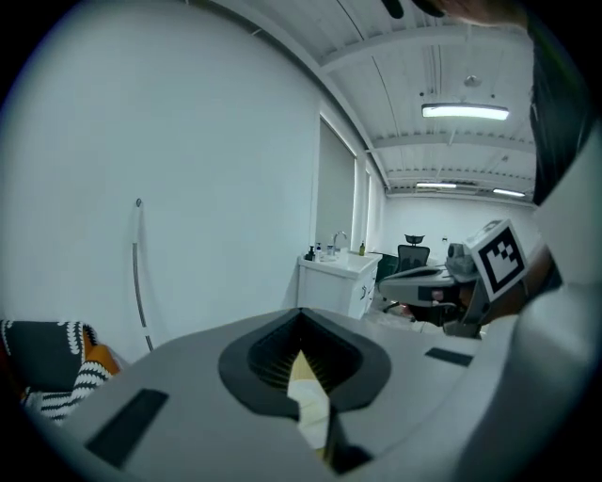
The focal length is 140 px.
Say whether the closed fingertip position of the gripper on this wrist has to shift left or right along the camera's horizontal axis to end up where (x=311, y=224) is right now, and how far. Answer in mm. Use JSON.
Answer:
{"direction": "right", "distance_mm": 88}

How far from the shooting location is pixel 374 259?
1.320 meters

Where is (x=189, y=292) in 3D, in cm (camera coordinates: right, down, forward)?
(-52.4, 24.4, 54.5)

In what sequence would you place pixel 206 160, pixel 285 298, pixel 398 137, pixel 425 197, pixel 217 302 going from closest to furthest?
pixel 206 160 → pixel 217 302 → pixel 285 298 → pixel 398 137 → pixel 425 197

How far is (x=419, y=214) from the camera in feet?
11.163

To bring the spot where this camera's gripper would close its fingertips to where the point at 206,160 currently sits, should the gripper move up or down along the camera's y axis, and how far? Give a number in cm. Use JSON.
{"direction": "up", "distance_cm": 43.3}

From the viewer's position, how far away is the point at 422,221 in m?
3.341

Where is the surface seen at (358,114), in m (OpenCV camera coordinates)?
(0.831, -1.812, 1.547)

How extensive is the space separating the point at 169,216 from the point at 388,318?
224.0cm

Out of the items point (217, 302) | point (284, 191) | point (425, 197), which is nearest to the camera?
point (217, 302)

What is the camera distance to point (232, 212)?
2.263 feet

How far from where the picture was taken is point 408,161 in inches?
100.99

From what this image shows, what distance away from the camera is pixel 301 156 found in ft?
3.414

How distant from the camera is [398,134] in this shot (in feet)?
5.856

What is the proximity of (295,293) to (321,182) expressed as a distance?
1.198 metres

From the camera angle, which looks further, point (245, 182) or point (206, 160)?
point (245, 182)

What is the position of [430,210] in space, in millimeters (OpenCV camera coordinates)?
(3728, -871, 3199)

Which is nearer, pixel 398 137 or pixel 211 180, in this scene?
pixel 211 180

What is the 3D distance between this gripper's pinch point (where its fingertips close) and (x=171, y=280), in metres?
0.696

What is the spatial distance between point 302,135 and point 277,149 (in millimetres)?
358

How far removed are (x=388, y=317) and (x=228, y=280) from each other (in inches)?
74.19

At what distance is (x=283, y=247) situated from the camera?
0.997 metres

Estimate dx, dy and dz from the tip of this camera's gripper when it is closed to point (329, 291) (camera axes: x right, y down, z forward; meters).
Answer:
(0.197, 0.309, 0.855)

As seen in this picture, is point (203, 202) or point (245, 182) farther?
point (245, 182)

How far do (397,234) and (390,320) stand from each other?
10.346 feet

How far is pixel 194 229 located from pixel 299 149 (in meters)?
0.943

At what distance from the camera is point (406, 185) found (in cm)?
364.1
